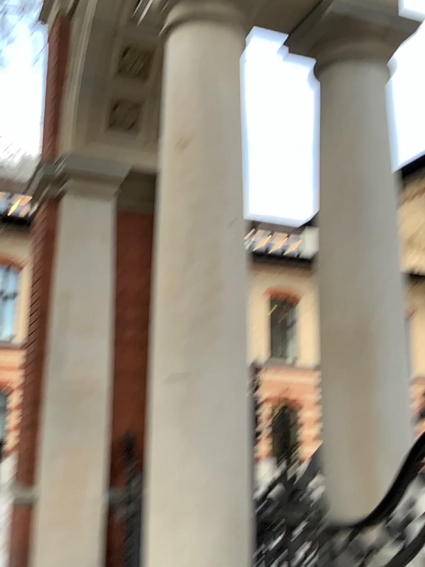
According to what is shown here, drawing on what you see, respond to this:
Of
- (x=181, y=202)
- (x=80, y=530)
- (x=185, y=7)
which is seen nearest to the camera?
(x=181, y=202)

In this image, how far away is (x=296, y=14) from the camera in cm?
331

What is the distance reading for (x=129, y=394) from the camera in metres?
4.75

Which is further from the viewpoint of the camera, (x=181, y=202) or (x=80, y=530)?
(x=80, y=530)

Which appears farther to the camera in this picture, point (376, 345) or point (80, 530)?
point (80, 530)

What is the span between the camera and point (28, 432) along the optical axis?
4.76m

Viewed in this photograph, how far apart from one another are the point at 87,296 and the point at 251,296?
7.14 ft

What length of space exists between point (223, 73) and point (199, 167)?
41 centimetres

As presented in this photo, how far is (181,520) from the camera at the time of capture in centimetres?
252

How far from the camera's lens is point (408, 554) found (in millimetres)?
2261

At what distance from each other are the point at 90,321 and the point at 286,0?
7.97 feet

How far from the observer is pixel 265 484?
284 cm

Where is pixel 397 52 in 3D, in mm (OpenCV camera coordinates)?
(831, -1036, 3329)

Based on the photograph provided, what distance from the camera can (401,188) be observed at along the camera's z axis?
299 centimetres

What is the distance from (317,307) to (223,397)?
2.26ft

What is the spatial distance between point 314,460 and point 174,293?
0.85 m

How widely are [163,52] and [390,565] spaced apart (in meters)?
2.14

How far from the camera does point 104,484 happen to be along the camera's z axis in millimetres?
4583

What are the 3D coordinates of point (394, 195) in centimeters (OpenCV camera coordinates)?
(76, -37, 312)

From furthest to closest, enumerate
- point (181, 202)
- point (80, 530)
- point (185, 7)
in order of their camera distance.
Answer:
point (80, 530)
point (185, 7)
point (181, 202)

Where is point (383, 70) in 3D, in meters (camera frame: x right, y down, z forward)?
(0.77, -0.96, 3.34)

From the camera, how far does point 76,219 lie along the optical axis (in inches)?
194
